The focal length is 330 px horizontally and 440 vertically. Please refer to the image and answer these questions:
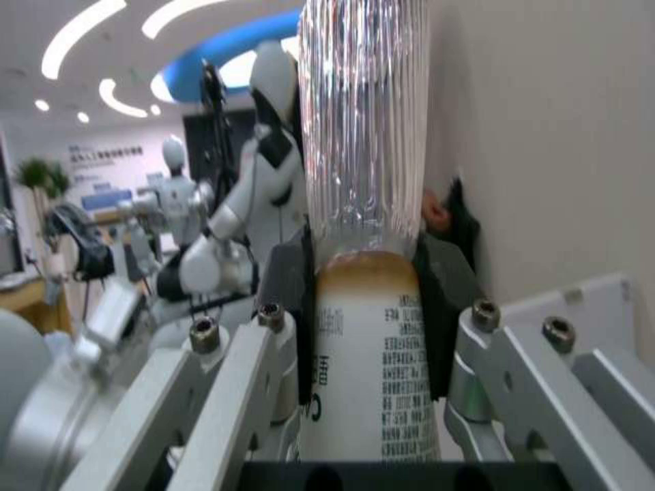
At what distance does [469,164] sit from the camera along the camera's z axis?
4.125 feet

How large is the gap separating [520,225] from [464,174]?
0.970 feet

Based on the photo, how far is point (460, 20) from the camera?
1.196 meters

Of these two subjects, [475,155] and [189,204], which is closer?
[475,155]

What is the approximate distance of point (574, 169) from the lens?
849 mm

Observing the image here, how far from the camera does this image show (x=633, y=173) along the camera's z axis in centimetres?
72.2

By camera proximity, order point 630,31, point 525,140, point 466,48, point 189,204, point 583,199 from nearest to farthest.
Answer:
point 630,31 → point 583,199 → point 525,140 → point 466,48 → point 189,204

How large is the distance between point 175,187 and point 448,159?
2031 millimetres

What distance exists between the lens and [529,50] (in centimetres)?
93.1

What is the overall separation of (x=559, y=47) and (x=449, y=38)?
19.58 inches

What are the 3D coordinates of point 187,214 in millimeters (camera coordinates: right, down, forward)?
(-1029, -169, 2413)

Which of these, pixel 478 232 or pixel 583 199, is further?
pixel 478 232

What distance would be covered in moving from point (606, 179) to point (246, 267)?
3.007ft

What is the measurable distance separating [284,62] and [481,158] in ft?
2.385

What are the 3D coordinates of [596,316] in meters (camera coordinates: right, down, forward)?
(0.586, 0.117, 0.725)

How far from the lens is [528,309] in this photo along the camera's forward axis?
677mm

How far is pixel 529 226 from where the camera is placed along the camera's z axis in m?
1.012

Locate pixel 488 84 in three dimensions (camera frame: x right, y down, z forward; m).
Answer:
(0.531, -0.402, 1.102)

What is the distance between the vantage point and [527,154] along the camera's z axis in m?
0.986

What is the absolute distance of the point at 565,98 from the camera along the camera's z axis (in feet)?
2.774

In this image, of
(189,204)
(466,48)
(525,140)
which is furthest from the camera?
(189,204)

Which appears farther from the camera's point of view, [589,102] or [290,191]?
[290,191]

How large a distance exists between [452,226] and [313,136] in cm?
131.4
